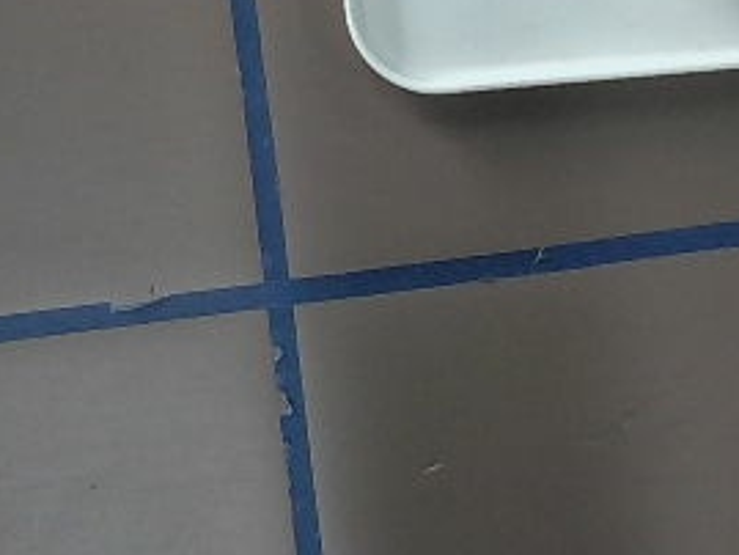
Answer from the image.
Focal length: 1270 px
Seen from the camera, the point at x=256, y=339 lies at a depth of 0.487 meters.
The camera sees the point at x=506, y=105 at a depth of 0.483 meters.
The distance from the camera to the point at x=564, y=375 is 0.491 meters.
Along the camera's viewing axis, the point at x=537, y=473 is 0.494 meters out.
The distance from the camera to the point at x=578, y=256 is 0.487 meters.
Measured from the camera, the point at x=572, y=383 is 0.491 meters away.
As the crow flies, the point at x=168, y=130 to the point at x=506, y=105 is 0.129 meters.
